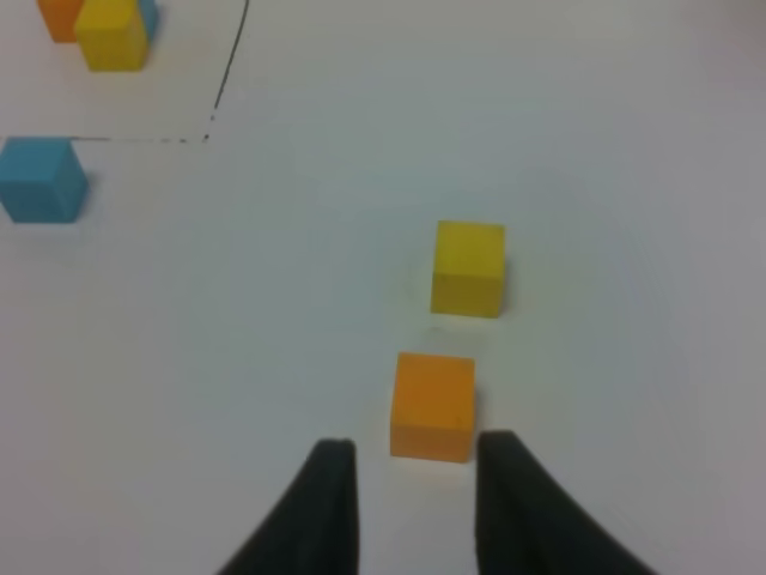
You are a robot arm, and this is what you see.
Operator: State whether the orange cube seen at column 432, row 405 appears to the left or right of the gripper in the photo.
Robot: right
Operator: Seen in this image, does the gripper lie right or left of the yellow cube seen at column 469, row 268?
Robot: left
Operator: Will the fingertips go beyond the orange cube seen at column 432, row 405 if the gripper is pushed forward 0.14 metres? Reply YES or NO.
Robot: NO
